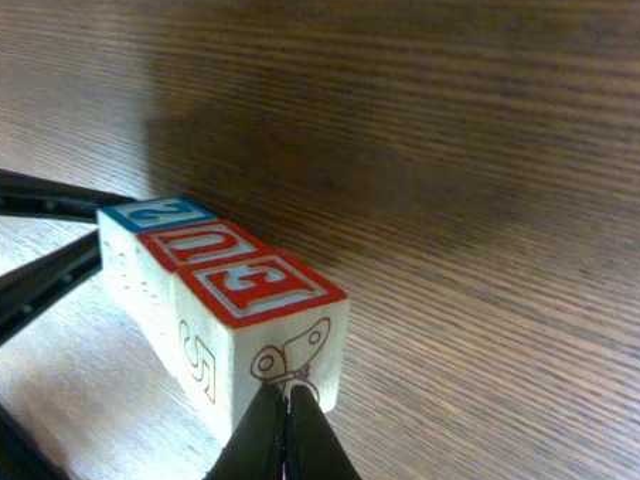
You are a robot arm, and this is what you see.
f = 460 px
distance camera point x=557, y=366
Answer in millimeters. 112
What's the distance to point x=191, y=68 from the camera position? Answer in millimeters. 149
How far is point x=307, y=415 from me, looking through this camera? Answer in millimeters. 77
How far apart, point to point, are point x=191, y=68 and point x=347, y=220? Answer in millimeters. 74
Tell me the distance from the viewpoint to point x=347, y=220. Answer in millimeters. 133
